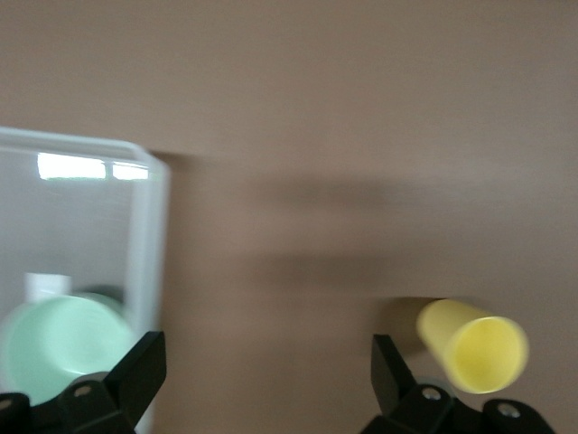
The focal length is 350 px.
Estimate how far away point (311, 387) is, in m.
0.399
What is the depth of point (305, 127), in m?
0.369
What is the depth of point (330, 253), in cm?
38.5
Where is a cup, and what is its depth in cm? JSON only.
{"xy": [490, 354], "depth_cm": 36.1}
